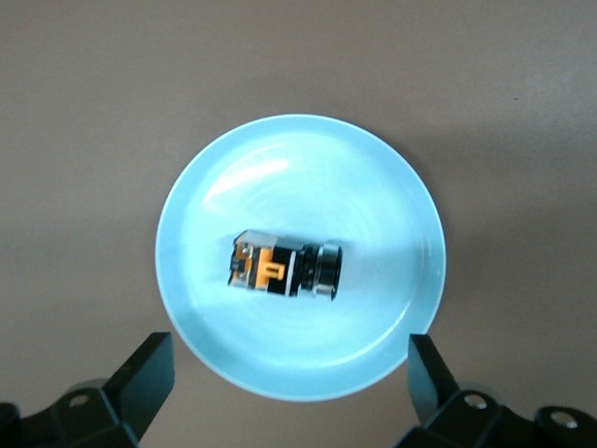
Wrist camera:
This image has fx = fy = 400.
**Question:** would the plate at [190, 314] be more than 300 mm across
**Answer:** Nope.

